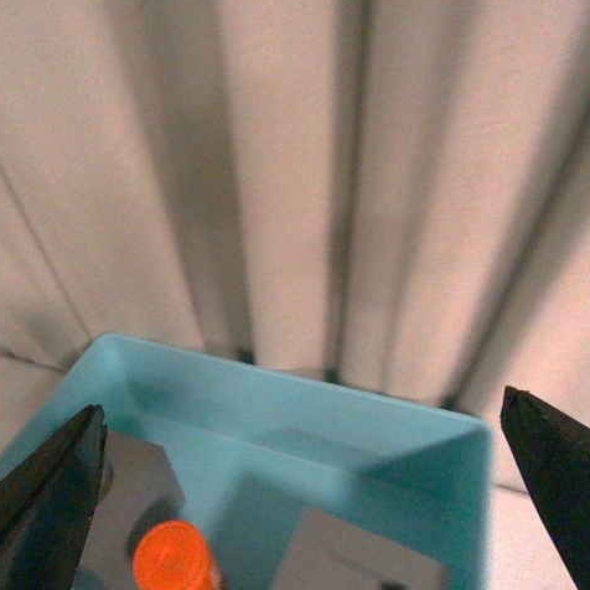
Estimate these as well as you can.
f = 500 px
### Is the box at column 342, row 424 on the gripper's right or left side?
right

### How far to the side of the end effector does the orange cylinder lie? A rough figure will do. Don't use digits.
left five centimetres

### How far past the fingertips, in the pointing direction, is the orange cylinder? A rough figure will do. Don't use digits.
ten centimetres

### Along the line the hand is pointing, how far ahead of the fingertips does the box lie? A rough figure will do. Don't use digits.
nineteen centimetres

